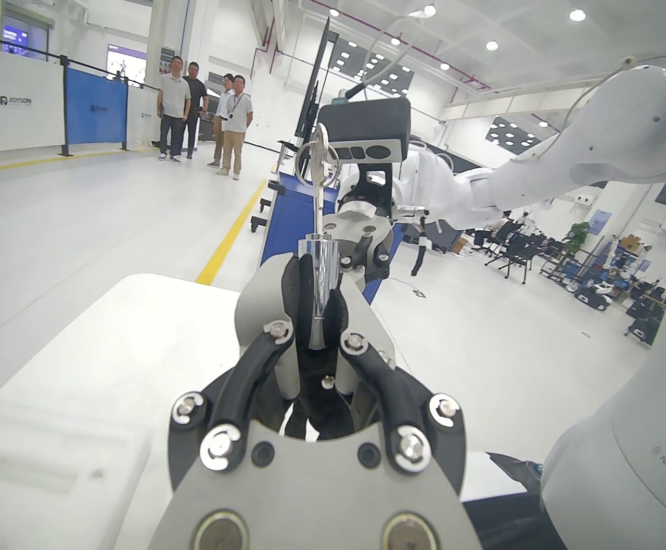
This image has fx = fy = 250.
Compare the depth of the chrome lock barrel at <318, 260> and point <504, 265>; which is closer to the camera?
The chrome lock barrel at <318, 260> is the nearer one.
Estimate depth: the key at <318, 171>. In m, please.
The camera is 0.12 m from the key at <318, 171>.
Which sits further from the lens, point <194, 202> or point <458, 350>?
Point <194, 202> lies farther out.
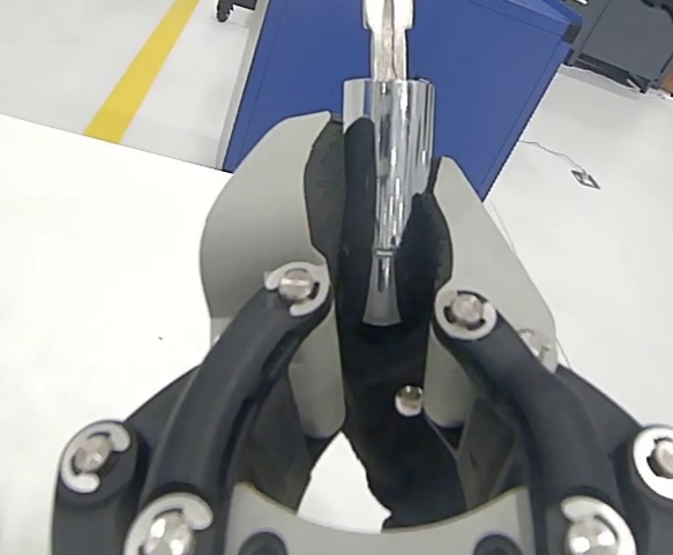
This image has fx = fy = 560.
Compare the depth of point <496, 19> and the lock at <383, 128>; which is closer to the camera?
The lock at <383, 128> is the nearer one.
Estimate depth: point <457, 415>. In m, please.
The camera is 0.09 m from point <457, 415>.
Which sits further from the lens, point <614, 22> or point <73, 469>?
Point <614, 22> lies farther out.
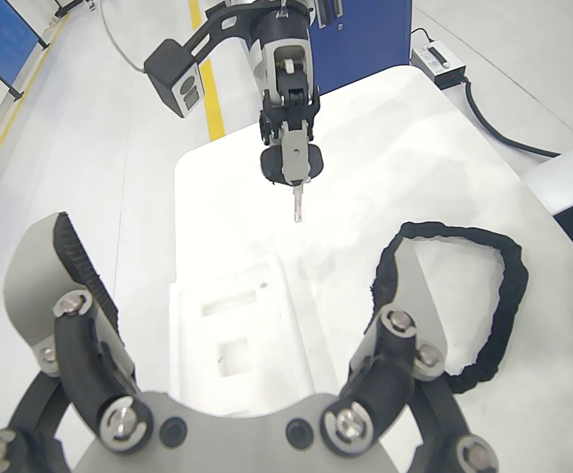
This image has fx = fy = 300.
Compare the depth of the small grey box at <437, 58> and point <140, 350>; which is closer to the camera?
Point <140, 350> is the nearer one.
Estimate depth: point <309, 355>. In m, please.
The camera is 0.44 m from point <309, 355>.
Which sits further from the lens, point <275, 234> or point <218, 366>?
Point <275, 234> lies farther out.
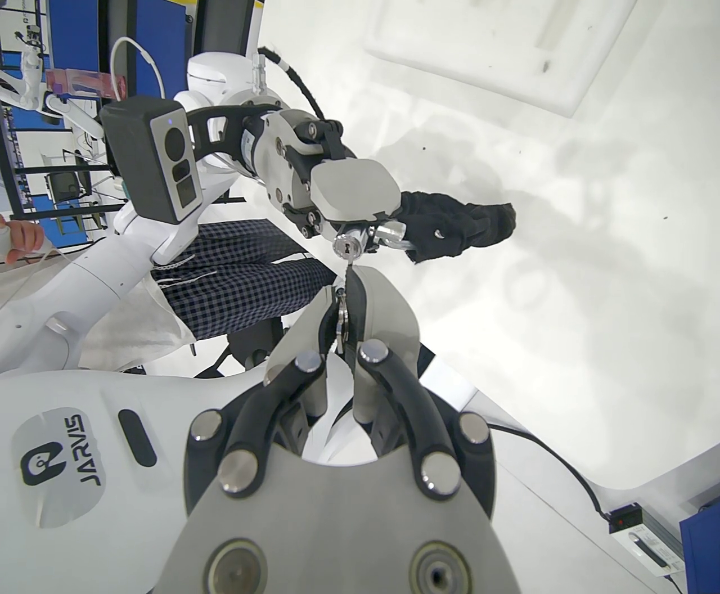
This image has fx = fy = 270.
Compare the depth of the keyhole at <347, 247> and point <528, 495>; which is closer to the camera?
The keyhole at <347, 247> is the nearer one.
Estimate depth: point <635, 154>. In m, please.
The camera is 0.27 m from point <635, 154>.
Which sits further from the lens, point <282, 170> or point <539, 435>?
Point <539, 435> lies farther out.
